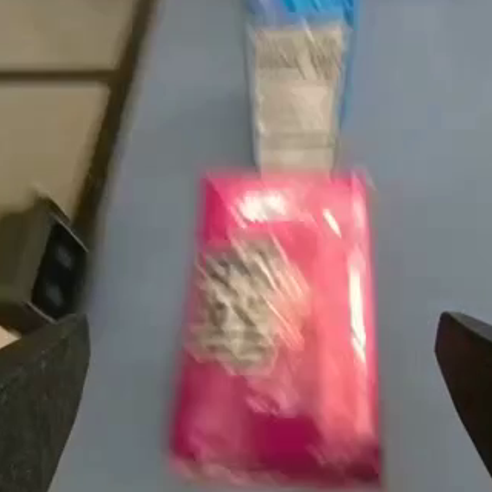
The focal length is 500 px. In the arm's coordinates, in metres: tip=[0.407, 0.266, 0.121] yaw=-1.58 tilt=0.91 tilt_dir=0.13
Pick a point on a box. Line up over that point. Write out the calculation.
Box: pixel (280, 328)
Where the gripper would land: (273, 345)
Error right in the picture ≈ 0.002 m
Error up in the picture ≈ 0.002 m
Picture right, in the arm's axes = (cos(yaw), sin(yaw)) = (cos(-1.58), sin(-1.58)) = (-0.009, -1.000)
Picture up, in the arm's axes = (-sin(yaw), cos(yaw)) = (1.000, -0.009)
Move = error right * picture right + error up * picture up = 0.002 * (-0.009, -1.000) + 0.002 * (1.000, -0.009) = (0.002, -0.002) m
Target = tip + move = (0.407, 0.266) + (0.002, -0.002) = (0.409, 0.264) m
Length of the move = sqrt(0.002^2 + (-0.002)^2) = 0.003 m
Lined up before moving (within 0.02 m)? 0.003 < 0.02, so yes
